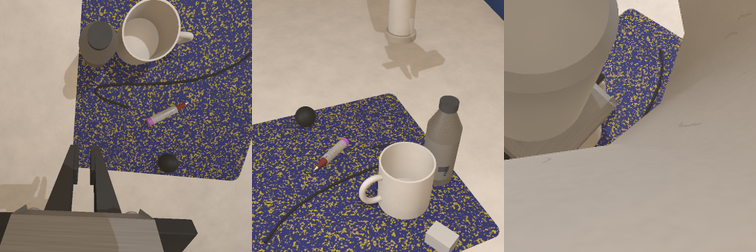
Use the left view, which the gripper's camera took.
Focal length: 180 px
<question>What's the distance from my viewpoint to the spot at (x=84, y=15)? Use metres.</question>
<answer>0.351 metres</answer>
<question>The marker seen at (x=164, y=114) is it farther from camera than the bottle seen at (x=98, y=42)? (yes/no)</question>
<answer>yes</answer>
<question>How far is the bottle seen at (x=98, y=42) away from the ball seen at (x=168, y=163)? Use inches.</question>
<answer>11.6 inches</answer>
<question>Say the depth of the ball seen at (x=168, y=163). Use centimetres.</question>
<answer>42.2 centimetres</answer>
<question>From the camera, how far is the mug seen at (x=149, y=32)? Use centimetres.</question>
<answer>38.1 centimetres</answer>
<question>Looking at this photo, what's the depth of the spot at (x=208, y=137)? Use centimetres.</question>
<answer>46.7 centimetres</answer>
